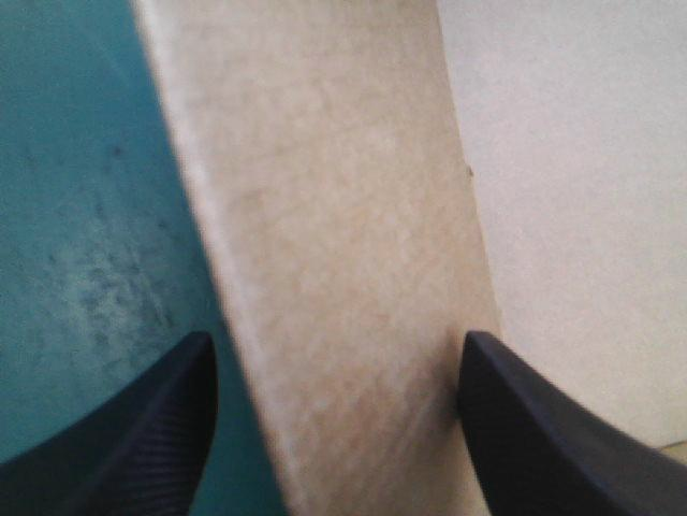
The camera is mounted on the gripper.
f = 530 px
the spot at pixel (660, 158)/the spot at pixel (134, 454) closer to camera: The spot at pixel (134, 454)
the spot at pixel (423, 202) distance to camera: 13.1cm
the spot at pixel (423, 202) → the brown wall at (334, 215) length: 4.5cm
